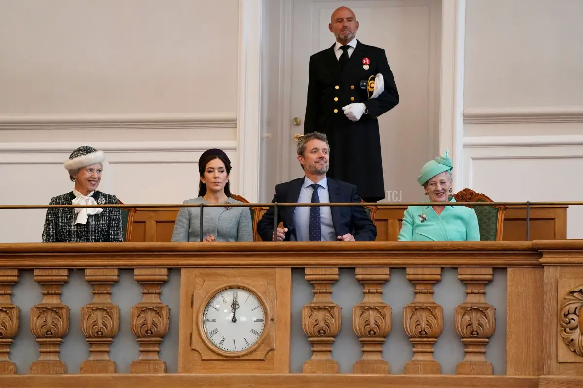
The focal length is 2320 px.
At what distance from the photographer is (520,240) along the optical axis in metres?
10.5

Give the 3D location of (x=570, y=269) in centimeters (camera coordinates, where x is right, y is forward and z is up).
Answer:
(118, 981, -32)

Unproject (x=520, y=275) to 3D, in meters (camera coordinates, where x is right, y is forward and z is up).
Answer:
(0.98, 9.98, -0.35)

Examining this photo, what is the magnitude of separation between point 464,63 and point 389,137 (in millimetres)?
1027

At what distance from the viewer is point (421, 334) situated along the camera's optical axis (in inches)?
395

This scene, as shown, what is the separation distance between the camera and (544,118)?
15.4 metres

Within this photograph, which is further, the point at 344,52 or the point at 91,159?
the point at 344,52

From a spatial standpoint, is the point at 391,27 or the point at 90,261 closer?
the point at 90,261

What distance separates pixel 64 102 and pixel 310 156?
5.24m

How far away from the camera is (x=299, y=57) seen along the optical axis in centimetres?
1677

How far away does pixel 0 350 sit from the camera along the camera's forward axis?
10570 mm

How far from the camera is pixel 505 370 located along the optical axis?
389 inches

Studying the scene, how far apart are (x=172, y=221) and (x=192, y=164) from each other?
3650 mm

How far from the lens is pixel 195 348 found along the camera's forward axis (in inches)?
402

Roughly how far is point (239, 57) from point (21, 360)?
18.8ft

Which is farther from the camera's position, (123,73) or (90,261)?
(123,73)

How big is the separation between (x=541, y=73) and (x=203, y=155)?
4.52 metres

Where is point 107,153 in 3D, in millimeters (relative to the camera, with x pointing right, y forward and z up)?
(-1276, 16094, 278)

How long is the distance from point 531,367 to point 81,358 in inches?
82.0

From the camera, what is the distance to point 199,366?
10.2 metres

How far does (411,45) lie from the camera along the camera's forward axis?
650 inches

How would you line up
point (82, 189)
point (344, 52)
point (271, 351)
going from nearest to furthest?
point (271, 351) < point (82, 189) < point (344, 52)

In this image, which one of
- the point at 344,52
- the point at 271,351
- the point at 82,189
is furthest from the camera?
the point at 344,52
